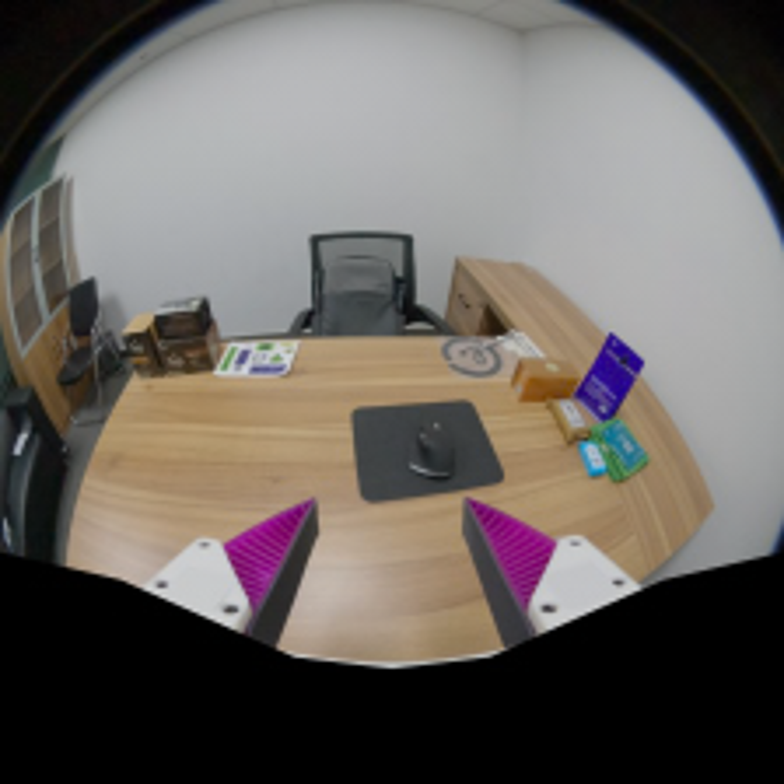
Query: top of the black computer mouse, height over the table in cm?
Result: 4.1 centimetres.
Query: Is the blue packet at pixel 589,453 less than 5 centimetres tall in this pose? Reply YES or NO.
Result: YES.
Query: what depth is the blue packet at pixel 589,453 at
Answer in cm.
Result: 53.3 centimetres.
